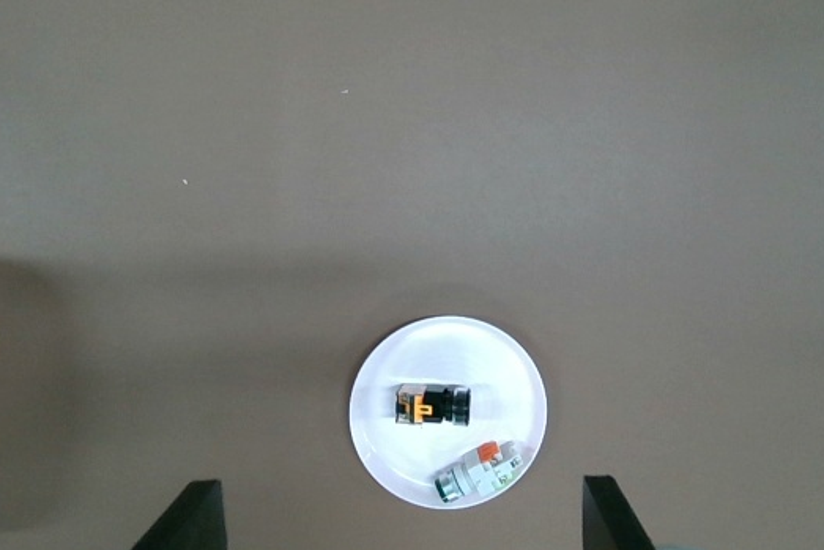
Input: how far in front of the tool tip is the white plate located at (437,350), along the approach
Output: about 406 mm
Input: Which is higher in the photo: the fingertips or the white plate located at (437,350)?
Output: the white plate located at (437,350)
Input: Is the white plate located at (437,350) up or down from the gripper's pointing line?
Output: down
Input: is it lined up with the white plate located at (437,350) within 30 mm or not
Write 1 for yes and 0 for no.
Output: 0
